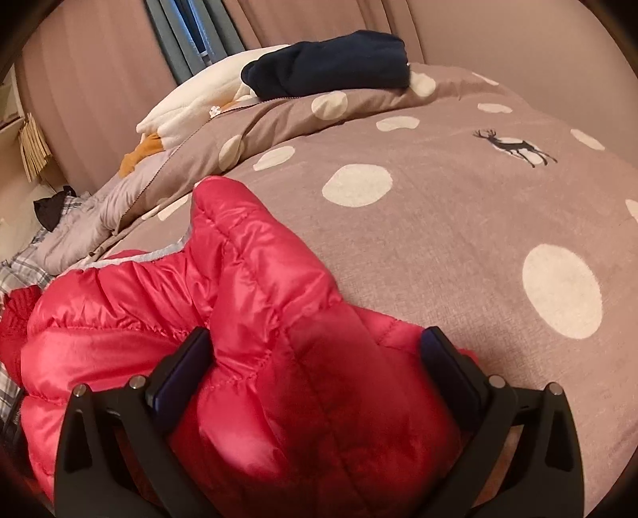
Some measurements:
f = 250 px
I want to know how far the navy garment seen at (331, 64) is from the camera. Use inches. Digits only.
13.1
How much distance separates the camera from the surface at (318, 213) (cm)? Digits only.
20.9
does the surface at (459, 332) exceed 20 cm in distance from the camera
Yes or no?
No.
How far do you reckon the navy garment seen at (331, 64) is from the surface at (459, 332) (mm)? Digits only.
451
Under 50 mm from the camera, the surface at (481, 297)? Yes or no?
No.
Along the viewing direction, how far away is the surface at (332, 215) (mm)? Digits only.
201
